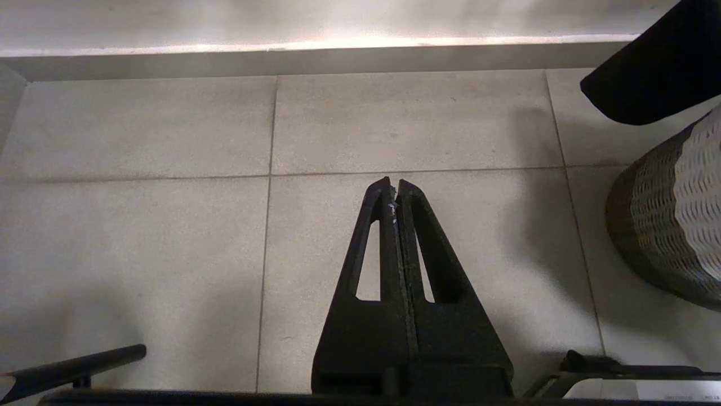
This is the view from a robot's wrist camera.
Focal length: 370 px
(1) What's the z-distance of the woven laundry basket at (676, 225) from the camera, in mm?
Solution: 487 millimetres
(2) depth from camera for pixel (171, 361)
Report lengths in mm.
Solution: 657 millimetres
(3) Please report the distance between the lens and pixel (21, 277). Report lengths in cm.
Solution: 71.1 centimetres
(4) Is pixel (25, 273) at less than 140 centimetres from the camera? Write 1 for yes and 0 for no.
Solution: 1
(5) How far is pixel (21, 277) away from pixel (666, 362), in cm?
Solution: 119.9 centimetres
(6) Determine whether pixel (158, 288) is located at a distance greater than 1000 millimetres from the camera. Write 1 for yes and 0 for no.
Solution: 0
